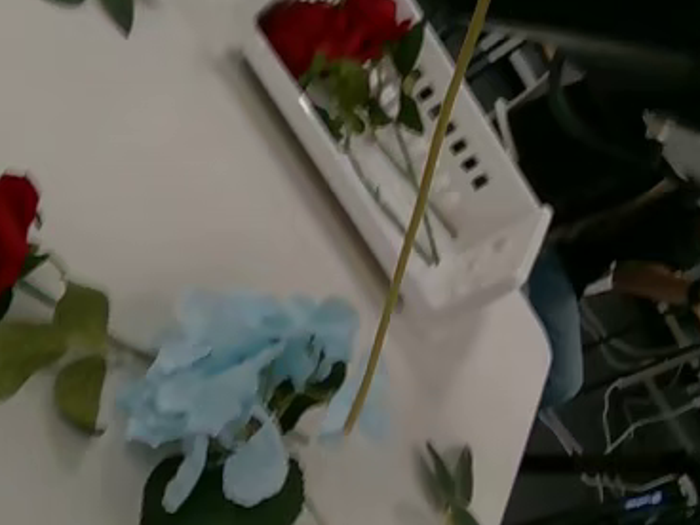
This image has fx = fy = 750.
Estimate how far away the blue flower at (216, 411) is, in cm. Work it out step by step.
Actual size ≈ 14.2 cm
Edges: (165, 509), (276, 298)
Apparent size = √((276 − 165)² + (509 − 298)²) = 238 px
Depth = focal length × actual size ÷ apparent size = 750 × 14.2 ÷ 238 = 44.7 cm
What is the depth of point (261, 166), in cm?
66.9
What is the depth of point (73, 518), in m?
0.372
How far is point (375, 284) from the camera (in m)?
0.734
